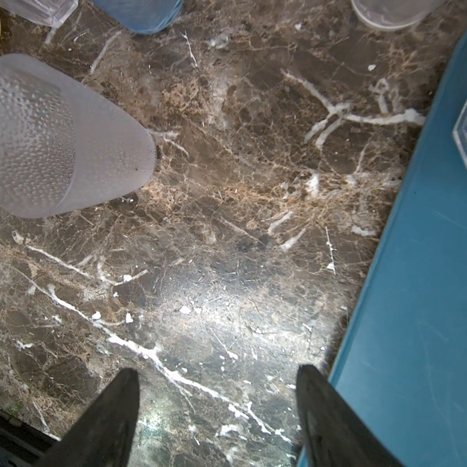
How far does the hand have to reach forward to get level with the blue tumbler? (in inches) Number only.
6.5
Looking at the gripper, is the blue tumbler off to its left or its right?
left
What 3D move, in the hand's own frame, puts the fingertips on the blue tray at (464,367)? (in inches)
right: 6.6, down: 2.7 and forward: 2.4
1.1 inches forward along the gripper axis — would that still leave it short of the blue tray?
Yes
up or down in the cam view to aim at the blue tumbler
up
